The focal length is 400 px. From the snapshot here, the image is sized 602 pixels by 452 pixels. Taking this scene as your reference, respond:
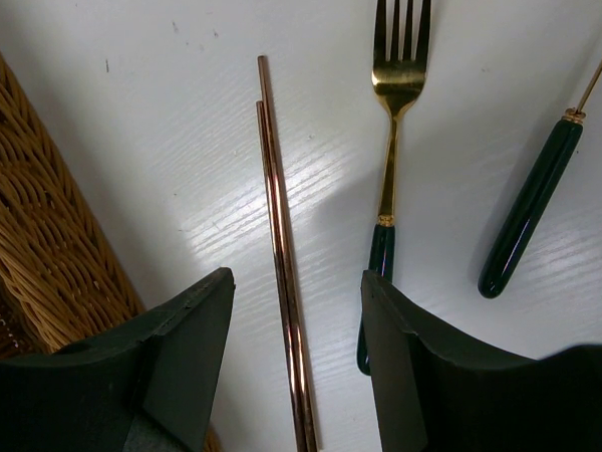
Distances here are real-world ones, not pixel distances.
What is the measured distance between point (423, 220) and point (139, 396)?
15.2 centimetres

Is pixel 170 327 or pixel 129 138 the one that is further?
pixel 129 138

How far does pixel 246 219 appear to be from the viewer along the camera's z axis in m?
0.216

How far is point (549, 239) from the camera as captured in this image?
0.177 m

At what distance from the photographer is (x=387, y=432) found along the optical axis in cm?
10.0

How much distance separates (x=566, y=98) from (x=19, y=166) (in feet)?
0.884

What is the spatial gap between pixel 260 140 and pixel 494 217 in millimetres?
120

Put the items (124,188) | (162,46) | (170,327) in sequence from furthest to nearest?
(124,188)
(162,46)
(170,327)

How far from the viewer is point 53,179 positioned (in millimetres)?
228

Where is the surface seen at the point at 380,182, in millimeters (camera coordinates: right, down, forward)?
(39, -21, 192)

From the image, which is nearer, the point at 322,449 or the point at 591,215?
the point at 591,215

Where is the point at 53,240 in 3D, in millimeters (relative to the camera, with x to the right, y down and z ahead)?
(-132, 8, 211)

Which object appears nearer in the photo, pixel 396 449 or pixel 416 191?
pixel 396 449

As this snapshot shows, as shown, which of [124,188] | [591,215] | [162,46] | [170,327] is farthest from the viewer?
[124,188]

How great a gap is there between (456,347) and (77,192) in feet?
0.775

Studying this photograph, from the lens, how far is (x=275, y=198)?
8.15 inches

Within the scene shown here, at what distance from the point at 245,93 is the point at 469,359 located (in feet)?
0.558

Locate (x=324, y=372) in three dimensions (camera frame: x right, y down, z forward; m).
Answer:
(0.014, 0.084, 0.226)

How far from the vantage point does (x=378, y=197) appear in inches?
7.62

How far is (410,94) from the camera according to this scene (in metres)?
0.177

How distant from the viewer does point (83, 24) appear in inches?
8.44

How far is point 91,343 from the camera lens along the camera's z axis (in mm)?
79
